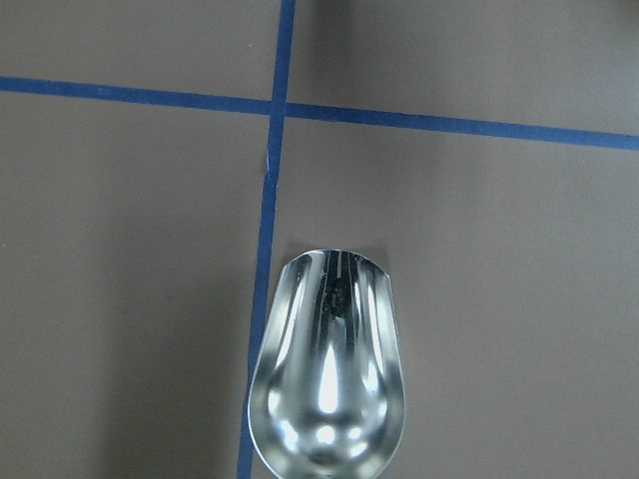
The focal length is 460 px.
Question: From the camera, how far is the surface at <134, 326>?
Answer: The surface at <134, 326> sits about 32.3 cm away.

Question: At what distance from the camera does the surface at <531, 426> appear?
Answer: Roughly 32.7 cm.

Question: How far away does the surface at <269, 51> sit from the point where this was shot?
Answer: Maybe 31.9 cm.

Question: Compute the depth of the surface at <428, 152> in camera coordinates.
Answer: Depth: 32.2 cm.

